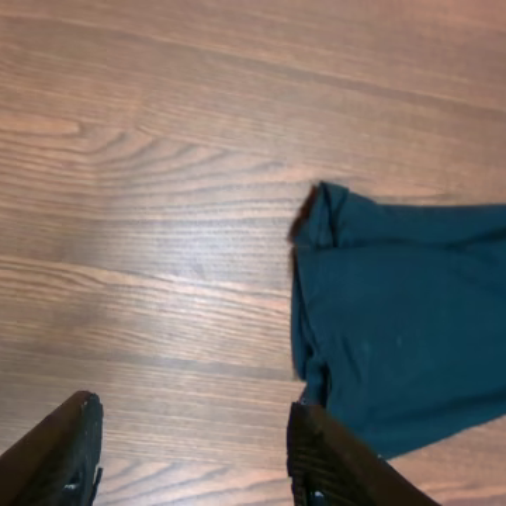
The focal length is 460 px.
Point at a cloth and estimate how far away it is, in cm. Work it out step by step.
Pixel: (454, 322)
Opposite edges: (455, 432), (461, 207)
Apparent size = √((461 - 455)² + (432 - 207)²) = 225 px
Real size ≈ 22.1 cm
Depth = focal length · real size / apparent size = 460 · 22.1 / 225 = 45.2 cm
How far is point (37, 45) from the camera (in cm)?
39.6
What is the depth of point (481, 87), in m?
0.466
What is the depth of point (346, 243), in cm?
41.6
